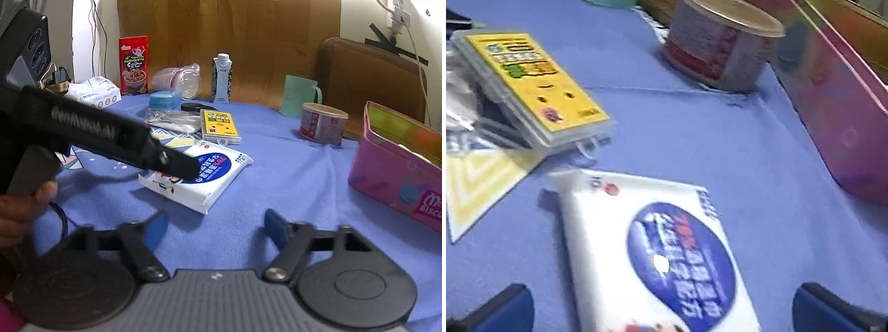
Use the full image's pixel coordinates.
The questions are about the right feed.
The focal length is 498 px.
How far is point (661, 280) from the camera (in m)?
0.17
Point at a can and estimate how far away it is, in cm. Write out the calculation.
Pixel: (718, 38)
Opposite edges: (671, 17), (766, 63)
Span in pixels = √((766 − 671)² + (63 − 17)²) = 106 px
Physical span ≈ 7.8 cm
Depth = focal length × physical span / span in pixels = 498 × 7.8 / 106 = 36.6 cm
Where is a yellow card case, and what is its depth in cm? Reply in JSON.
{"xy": [532, 78], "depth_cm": 24.0}
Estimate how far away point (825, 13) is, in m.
0.55
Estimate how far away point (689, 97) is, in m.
0.32
